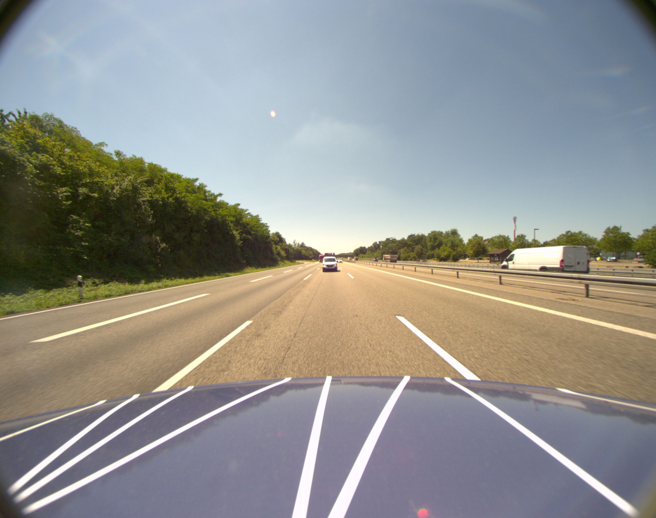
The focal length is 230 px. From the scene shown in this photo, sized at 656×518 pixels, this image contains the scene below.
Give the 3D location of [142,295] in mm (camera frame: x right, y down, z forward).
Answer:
(-9346, 1713, 11546)

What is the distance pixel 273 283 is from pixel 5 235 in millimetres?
12758

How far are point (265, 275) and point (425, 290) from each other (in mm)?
17019

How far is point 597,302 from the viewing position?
24.9 feet

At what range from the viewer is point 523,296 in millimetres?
8759

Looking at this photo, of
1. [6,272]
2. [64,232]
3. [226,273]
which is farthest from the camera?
[226,273]

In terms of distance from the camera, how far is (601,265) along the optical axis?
1473 centimetres

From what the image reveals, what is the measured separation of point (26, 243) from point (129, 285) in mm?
4819

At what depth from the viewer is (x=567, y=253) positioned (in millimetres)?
16562

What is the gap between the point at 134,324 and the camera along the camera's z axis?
627 centimetres

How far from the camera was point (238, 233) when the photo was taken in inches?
1535

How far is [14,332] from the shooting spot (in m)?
5.75

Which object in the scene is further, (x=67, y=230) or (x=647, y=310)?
(x=67, y=230)

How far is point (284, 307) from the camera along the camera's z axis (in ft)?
26.1

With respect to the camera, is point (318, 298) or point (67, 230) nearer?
point (318, 298)

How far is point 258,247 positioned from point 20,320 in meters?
40.9

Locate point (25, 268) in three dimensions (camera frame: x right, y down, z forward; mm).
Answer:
(-14720, 356, 11179)

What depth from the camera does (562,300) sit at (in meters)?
7.96

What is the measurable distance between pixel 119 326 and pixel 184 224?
813 inches

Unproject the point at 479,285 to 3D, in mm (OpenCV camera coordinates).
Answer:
(7902, 1277, 12139)

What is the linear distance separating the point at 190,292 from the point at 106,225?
10.6 metres

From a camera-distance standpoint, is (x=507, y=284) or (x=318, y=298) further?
(x=507, y=284)

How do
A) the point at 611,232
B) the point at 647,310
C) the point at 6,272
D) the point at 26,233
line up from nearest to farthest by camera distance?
1. the point at 647,310
2. the point at 6,272
3. the point at 26,233
4. the point at 611,232
